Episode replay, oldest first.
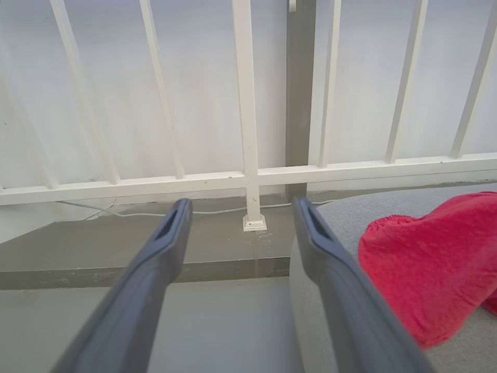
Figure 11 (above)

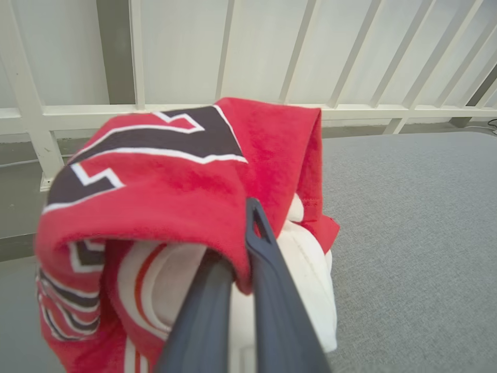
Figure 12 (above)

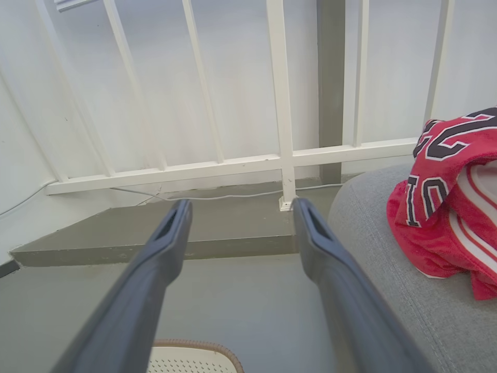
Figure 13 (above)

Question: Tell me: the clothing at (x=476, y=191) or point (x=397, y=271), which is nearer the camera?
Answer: the clothing at (x=476, y=191)

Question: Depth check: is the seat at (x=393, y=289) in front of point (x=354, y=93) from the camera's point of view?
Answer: yep

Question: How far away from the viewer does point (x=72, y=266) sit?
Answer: 85.0 cm

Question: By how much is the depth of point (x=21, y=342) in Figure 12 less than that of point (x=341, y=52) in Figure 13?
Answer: 42.6 cm

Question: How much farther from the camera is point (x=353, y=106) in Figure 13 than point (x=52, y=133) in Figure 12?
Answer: 35.0 cm

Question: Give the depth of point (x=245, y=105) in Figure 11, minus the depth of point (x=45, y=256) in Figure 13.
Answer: -21.6 cm

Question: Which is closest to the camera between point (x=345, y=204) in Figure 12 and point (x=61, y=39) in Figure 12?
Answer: point (x=345, y=204) in Figure 12

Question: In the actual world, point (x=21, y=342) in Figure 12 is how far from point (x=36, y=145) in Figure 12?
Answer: 39.0 cm

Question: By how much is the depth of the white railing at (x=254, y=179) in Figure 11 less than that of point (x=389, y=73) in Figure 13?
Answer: 12.2 cm

